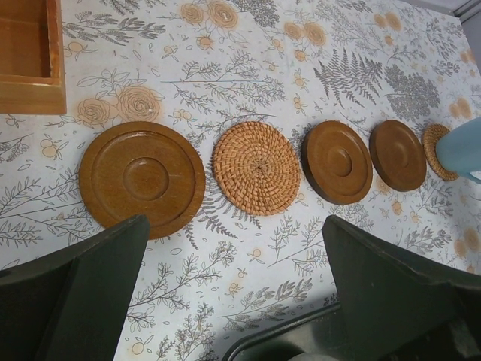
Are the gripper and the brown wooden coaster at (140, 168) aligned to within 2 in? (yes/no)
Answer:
no
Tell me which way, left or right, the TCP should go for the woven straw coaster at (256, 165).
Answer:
right
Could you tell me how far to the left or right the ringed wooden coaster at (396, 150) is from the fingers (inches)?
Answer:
9.2 right
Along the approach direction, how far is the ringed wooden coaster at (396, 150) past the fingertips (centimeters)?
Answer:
23.1
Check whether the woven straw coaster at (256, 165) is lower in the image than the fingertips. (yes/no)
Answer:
no
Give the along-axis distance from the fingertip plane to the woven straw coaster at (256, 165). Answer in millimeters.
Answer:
139
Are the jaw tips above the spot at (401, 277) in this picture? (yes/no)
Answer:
yes
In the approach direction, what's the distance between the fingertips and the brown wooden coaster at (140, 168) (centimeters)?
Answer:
9.9
